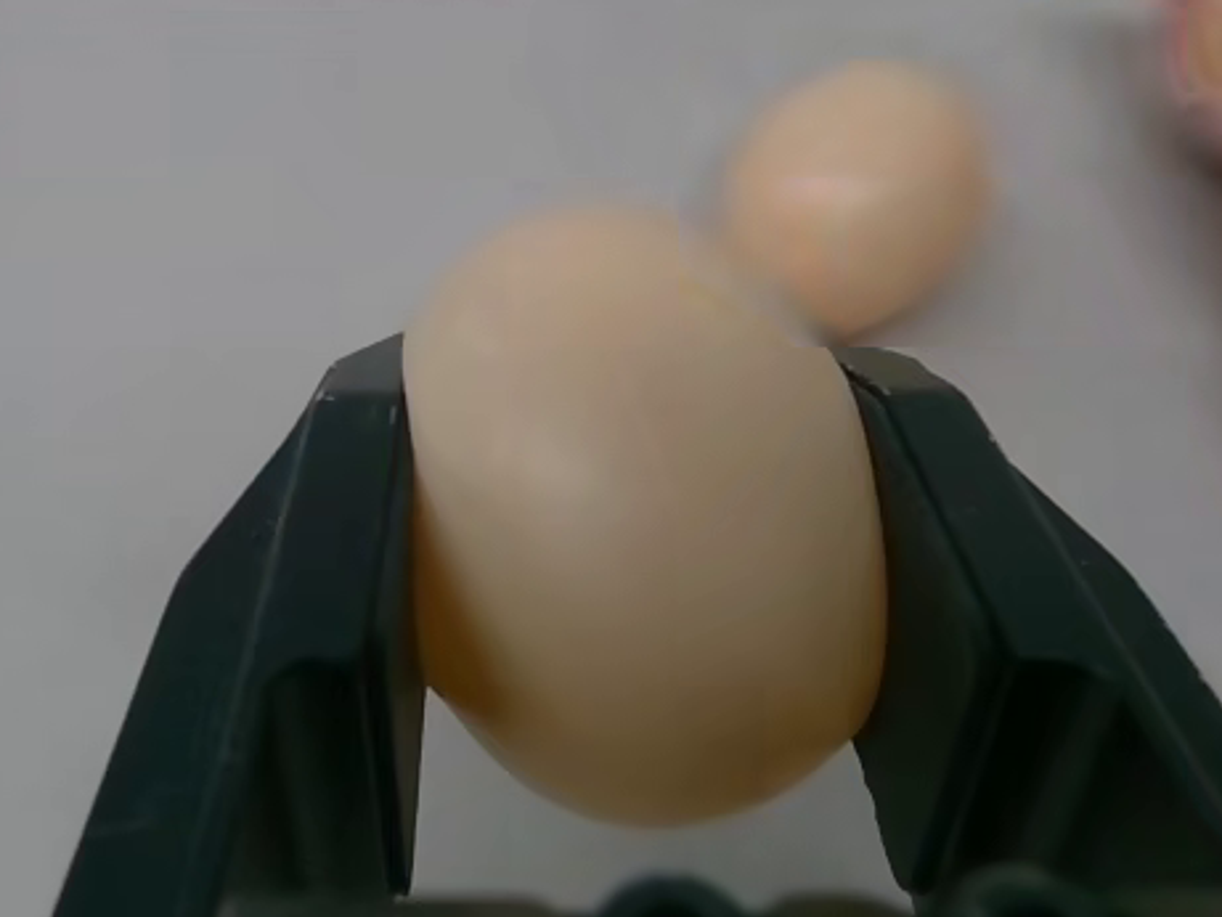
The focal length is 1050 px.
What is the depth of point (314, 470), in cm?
7.1
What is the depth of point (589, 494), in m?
0.07
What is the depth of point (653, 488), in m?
0.07
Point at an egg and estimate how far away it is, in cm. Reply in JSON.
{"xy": [653, 568], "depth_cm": 6.8}
